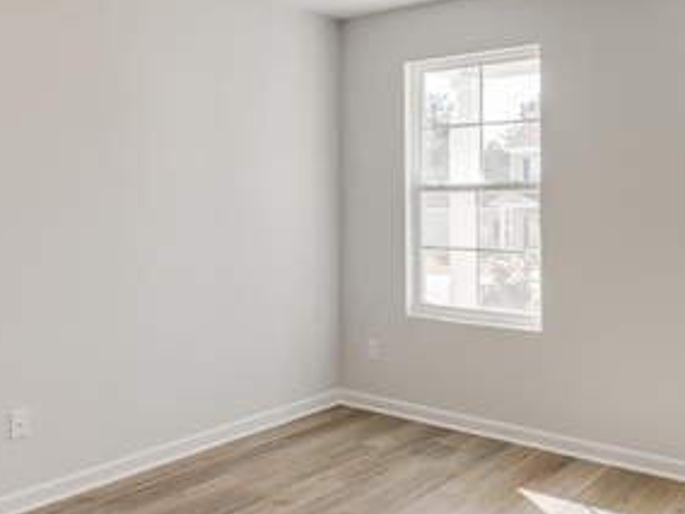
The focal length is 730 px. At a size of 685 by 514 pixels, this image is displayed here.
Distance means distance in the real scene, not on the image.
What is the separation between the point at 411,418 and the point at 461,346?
1.96 ft

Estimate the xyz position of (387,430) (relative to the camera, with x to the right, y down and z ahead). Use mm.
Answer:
(278, 1008, 4319)

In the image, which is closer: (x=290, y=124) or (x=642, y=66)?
(x=642, y=66)

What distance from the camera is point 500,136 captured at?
4.17 metres

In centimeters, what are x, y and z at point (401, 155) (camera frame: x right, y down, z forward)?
(38, -64, 453)

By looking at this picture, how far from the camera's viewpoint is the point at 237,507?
332 cm

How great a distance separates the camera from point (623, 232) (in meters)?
3.56

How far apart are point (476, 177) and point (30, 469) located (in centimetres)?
273

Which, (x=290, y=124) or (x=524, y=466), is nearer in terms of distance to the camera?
(x=524, y=466)

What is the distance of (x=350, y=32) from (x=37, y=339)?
104 inches

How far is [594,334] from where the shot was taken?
3.70 m

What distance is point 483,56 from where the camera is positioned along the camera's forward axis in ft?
13.6

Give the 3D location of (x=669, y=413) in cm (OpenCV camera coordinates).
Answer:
(159, 76, 345)

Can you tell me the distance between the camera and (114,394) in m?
3.69

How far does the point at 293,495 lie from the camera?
342 cm

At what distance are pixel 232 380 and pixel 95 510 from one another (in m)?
1.07

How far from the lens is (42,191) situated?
3357mm

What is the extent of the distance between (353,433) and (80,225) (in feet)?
6.21

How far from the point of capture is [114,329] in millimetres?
3675

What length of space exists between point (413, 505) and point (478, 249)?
161 cm
